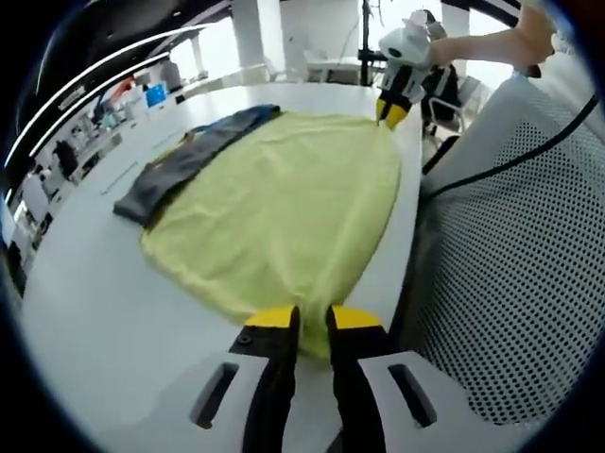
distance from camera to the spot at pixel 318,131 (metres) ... 0.29
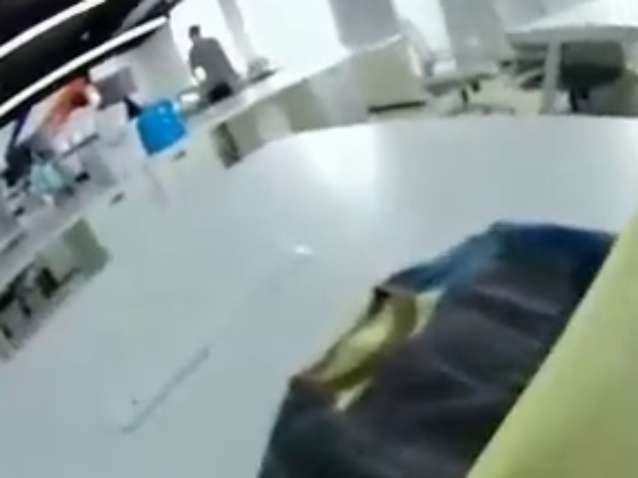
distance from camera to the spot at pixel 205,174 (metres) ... 2.51
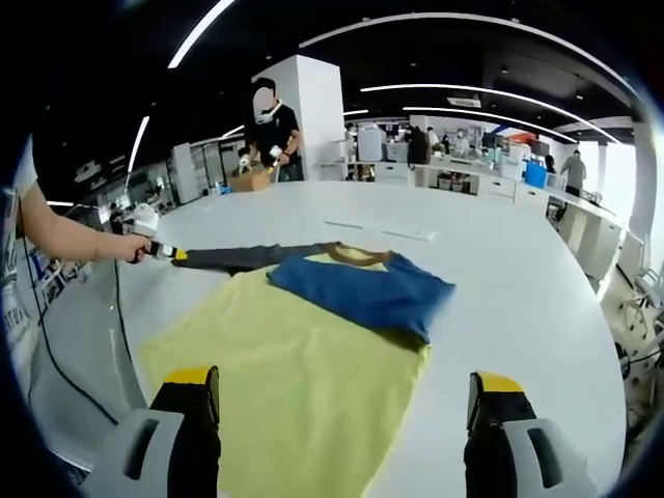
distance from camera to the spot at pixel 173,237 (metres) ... 0.72
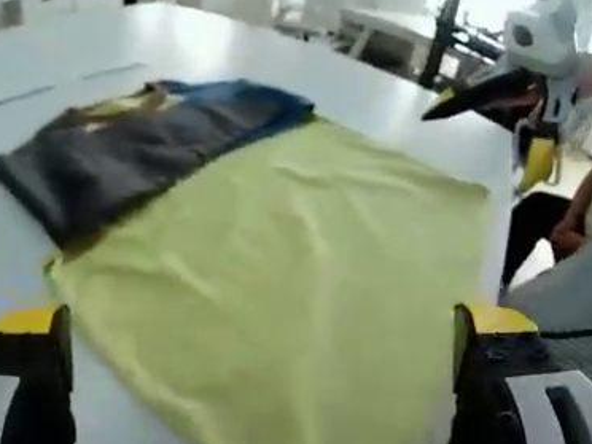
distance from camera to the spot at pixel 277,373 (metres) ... 0.18
